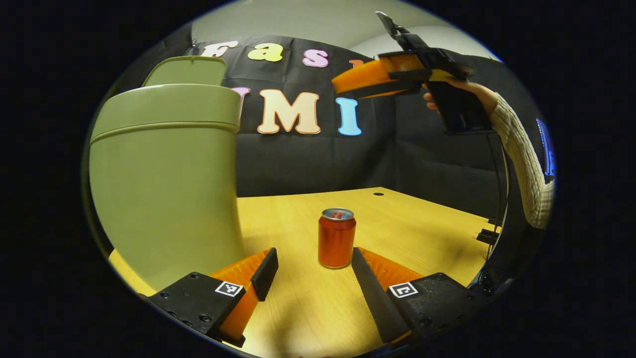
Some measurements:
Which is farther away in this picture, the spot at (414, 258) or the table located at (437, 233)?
The table located at (437, 233)
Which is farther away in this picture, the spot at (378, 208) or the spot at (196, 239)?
The spot at (378, 208)
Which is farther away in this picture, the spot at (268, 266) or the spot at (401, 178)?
The spot at (401, 178)
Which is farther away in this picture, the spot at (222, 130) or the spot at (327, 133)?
The spot at (327, 133)
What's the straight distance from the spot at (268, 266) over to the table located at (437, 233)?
0.421 metres
